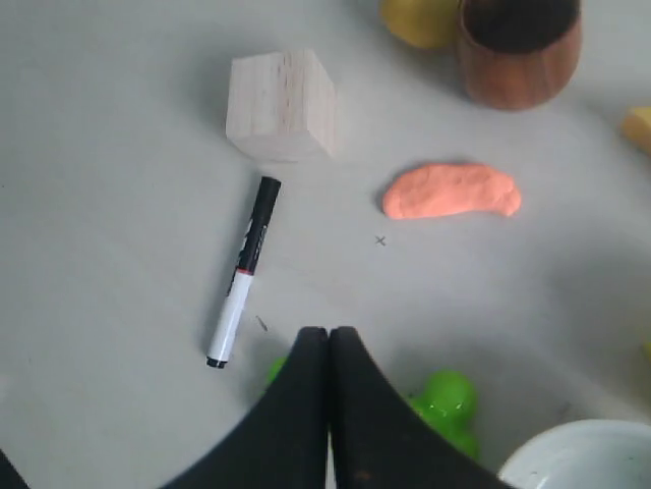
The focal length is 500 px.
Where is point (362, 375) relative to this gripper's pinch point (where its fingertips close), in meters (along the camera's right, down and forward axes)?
(0.005, -0.006, -0.028)

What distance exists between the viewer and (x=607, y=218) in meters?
0.310

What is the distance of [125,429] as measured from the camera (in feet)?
1.246

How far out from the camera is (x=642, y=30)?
33.5 cm

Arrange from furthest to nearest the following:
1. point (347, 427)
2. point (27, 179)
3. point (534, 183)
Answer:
point (27, 179)
point (534, 183)
point (347, 427)

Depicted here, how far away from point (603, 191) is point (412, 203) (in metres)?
0.117

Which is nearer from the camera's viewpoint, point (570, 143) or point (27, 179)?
point (570, 143)

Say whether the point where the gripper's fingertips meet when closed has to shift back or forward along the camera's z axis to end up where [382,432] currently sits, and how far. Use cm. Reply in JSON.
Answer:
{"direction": "back", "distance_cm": 4.6}

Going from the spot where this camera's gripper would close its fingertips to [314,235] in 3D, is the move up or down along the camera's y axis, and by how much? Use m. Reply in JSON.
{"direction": "up", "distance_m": 0.026}

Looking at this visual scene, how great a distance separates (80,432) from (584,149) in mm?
418

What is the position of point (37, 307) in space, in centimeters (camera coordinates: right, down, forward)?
(-24.7, 7.1, 43.6)

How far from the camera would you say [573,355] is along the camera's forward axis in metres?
0.297

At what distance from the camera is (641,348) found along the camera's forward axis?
288 millimetres

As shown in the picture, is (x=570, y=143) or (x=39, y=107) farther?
(x=39, y=107)

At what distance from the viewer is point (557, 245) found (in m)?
0.315

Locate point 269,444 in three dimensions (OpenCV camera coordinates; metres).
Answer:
(-0.008, 0.031, 0.070)

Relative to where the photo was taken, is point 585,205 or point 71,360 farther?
point 71,360

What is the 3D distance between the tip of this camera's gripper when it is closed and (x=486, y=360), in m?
0.221

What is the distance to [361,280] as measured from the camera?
34.9 cm

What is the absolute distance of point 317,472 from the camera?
0.064 m

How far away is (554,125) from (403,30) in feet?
0.401

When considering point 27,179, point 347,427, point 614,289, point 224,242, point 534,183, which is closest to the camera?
point 347,427

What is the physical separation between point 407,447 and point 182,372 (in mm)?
337

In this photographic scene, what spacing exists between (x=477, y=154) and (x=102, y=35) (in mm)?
380

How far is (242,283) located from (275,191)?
7.3 cm

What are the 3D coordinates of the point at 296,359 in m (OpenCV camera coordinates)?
(-0.005, 0.026, 0.098)

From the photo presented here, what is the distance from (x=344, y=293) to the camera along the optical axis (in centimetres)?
35.1
